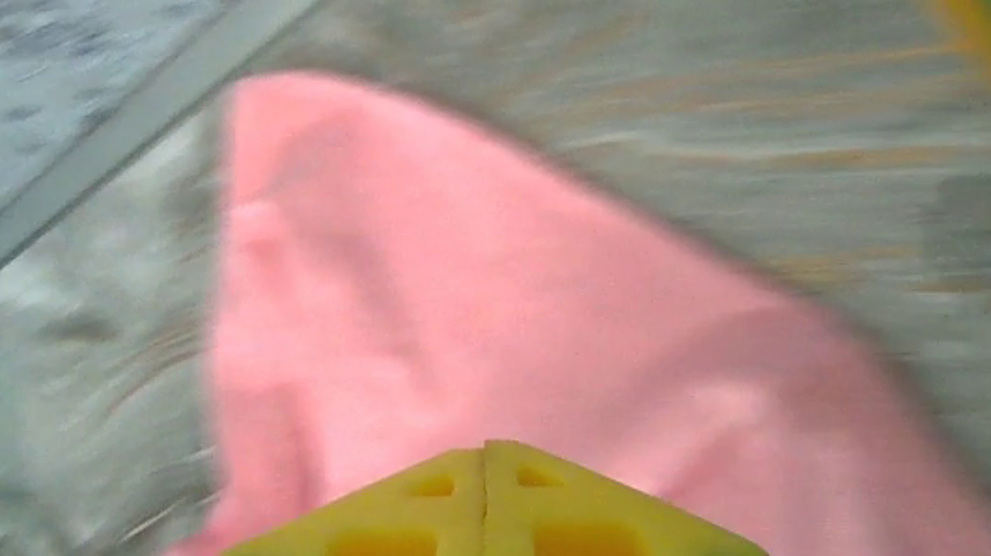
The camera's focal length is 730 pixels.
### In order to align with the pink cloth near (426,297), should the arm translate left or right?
left

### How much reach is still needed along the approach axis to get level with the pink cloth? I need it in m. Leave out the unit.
0.084

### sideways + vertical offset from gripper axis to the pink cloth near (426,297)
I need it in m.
0.013 to the left, 0.026 down

